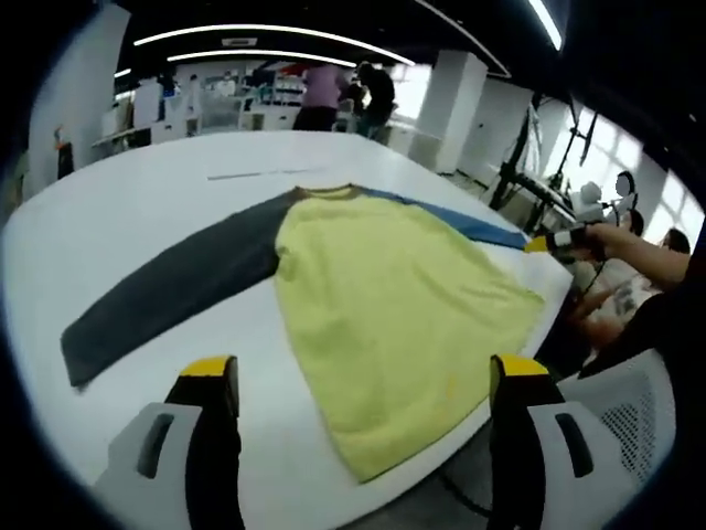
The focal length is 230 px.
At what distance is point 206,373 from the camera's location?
0.238ft

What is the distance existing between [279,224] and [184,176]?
0.358 metres

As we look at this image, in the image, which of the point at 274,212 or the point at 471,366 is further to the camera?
the point at 274,212

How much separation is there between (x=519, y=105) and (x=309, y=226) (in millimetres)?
5066

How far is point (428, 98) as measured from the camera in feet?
12.068

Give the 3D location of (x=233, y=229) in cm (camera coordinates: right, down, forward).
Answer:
(-18.4, -4.5, 29.7)

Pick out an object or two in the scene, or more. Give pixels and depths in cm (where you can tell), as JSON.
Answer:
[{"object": "grey sleeve", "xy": [164, 292], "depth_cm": 18.5}, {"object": "big white table", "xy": [132, 222]}]

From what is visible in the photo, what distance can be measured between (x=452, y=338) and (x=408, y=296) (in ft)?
0.234

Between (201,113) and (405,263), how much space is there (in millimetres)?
2347

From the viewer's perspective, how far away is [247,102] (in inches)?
64.54

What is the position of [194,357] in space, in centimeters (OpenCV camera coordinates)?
(-14.3, 8.2, 14.9)

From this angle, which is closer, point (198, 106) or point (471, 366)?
point (471, 366)

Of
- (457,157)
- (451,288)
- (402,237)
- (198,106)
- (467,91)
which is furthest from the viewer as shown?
(457,157)

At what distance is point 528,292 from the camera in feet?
1.051

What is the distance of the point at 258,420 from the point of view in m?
0.128

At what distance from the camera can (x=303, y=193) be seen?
1.354ft

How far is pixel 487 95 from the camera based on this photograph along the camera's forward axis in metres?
3.465

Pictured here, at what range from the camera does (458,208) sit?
21.85 inches
